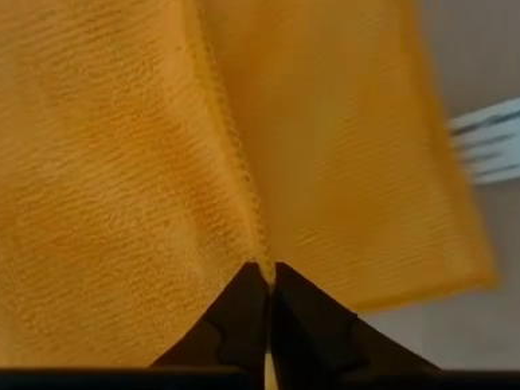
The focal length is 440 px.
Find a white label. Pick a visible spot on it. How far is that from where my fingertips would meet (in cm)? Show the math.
Where the fingertips would meet: at (272, 288), depth ≈ 11.0 cm
White label: at (501, 133), depth ≈ 12.4 cm
Forward = object depth − fingertip depth = 12.4 − 11.0 = 1.4 cm
Right of the fingertips ≈ 6.8 cm
Down from the fingertips ≈ -4.2 cm
Distance = √(forward² + right² + down²) = √(1.4² + 6.8² + (-4.2)²) = 8.1 cm
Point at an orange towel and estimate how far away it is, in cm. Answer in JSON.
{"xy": [96, 132], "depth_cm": 13.5}
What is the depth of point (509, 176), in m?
0.13
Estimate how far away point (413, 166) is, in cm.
13.2
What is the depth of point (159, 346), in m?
0.14
